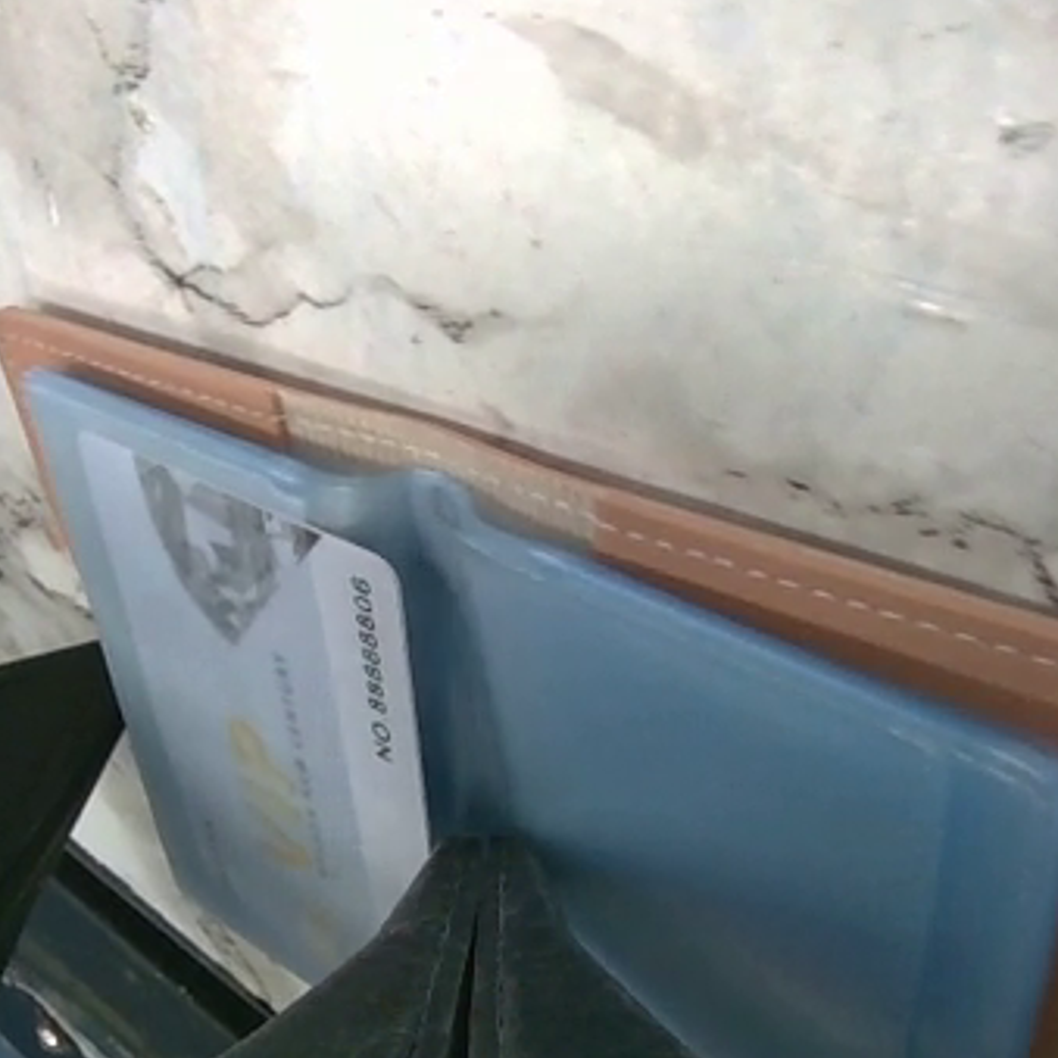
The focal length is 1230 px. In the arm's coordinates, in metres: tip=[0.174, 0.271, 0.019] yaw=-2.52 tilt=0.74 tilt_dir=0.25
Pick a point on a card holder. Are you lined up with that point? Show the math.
Card holder: pixel (813, 859)
Where the gripper would land if lowered straight down: (525, 835)
Error right in the image ≈ 0.042 m
Error up in the image ≈ 0.028 m
Image right, in the arm's axes = (cos(yaw), sin(yaw)) = (cos(-2.52), sin(-2.52)) = (-0.813, -0.582)
Image up, in the arm's axes = (-sin(yaw), cos(yaw)) = (0.582, -0.813)
Move = error right * image right + error up * image up = 0.042 * (-0.813, -0.582) + 0.028 * (0.582, -0.813) = (-0.018, -0.047) m
Goal = tip + move = (0.174, 0.271) + (-0.018, -0.047) = (0.156, 0.224) m
Length of the move = sqrt((-0.018)^2 + (-0.047)^2) = 0.050 m
Lined up (within 0.02 m)? 0.050 >= 0.02, so no
